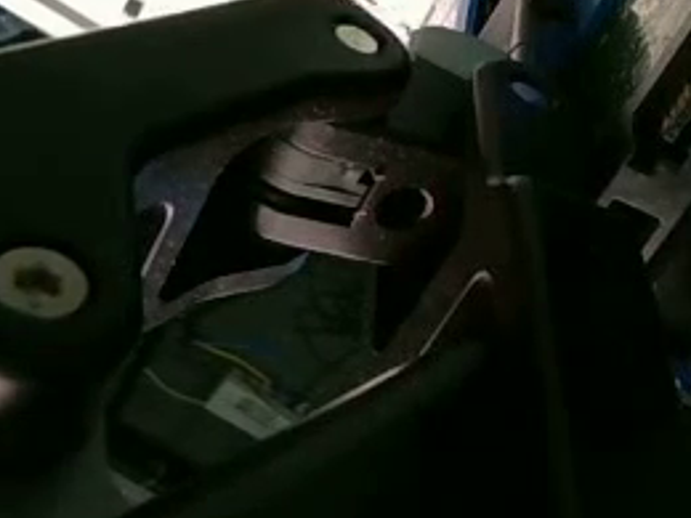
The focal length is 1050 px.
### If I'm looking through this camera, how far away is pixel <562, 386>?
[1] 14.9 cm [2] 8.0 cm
[2] 8.0 cm

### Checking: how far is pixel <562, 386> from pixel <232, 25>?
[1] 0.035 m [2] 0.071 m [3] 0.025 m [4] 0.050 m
[4] 0.050 m

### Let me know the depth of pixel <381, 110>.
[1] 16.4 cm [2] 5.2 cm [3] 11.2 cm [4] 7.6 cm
[3] 11.2 cm

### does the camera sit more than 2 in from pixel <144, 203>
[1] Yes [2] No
[1] Yes

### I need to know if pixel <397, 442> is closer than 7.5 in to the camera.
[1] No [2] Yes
[2] Yes

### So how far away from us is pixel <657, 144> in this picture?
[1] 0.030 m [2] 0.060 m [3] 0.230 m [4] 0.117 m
[4] 0.117 m

